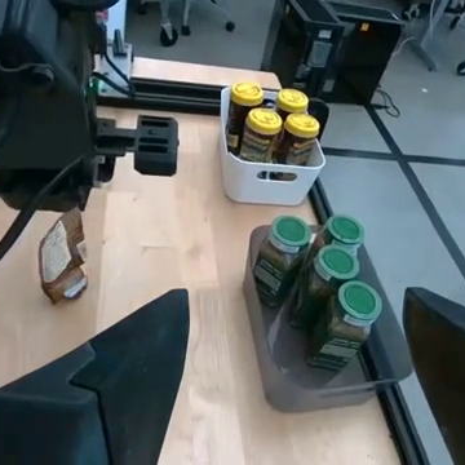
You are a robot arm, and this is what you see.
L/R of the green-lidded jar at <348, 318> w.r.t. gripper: right
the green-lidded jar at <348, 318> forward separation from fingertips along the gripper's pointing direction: 25 centimetres
